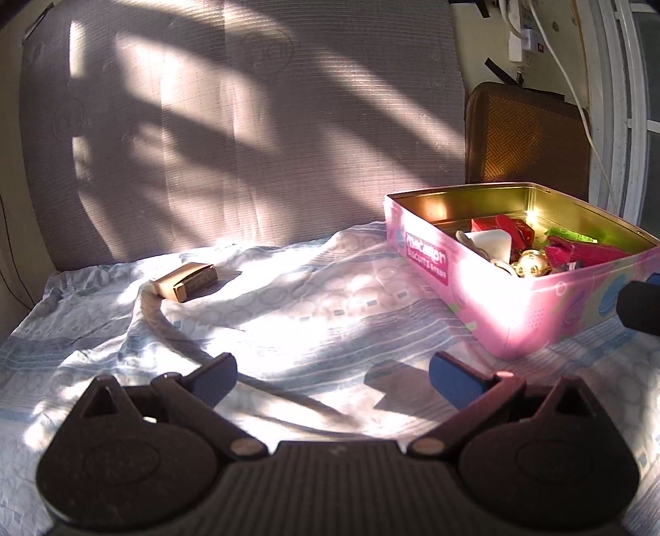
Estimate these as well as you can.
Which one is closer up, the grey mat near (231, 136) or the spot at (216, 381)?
The spot at (216, 381) is the nearer one.

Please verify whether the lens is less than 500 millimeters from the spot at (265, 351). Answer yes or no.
yes

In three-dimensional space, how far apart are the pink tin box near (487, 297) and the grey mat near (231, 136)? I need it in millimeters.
I'd say 391 millimeters.

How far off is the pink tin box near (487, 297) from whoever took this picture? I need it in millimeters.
About 222 millimeters.

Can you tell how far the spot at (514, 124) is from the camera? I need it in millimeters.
Around 421 millimeters.

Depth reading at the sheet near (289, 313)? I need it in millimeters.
The camera is 304 millimeters from the sheet near (289, 313).

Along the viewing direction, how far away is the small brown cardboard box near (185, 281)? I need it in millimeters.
Looks like 342 millimeters.

